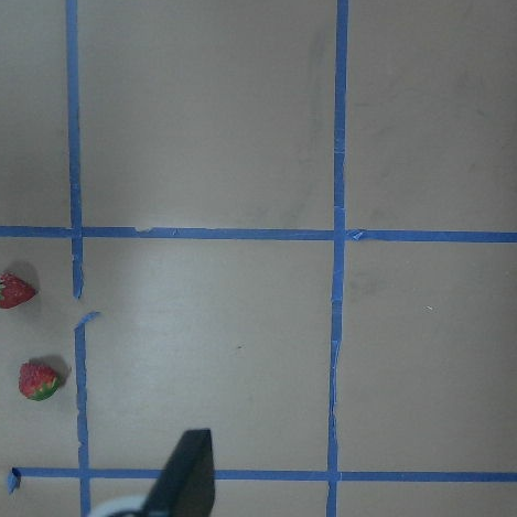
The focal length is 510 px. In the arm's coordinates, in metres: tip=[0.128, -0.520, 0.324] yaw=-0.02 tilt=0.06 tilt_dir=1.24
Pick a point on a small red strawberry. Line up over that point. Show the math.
Small red strawberry: at (8, 291)
Spot straight below the gripper: (336, 300)
Gap right in the image ~ -0.293 m
Gap up in the image ~ 0.020 m
Image right, in the arm's axes = (cos(yaw), sin(yaw)) = (cos(-0.02), sin(-0.02)) = (1.000, -0.020)
Image up, in the arm's axes = (-sin(yaw), cos(yaw)) = (0.020, 1.000)
Move = gap right * image right + gap up * image up = -0.293 * (1.000, -0.020) + 0.020 * (0.020, 1.000) = (-0.293, 0.026) m
Goal = tip + move = (0.128, -0.520) + (-0.293, 0.026) = (-0.165, -0.494) m
Distance to move = sqrt((-0.293)**2 + 0.026**2) = 0.294 m
Lined up already (within 0.02 m)? 0.294 >= 0.02, so no
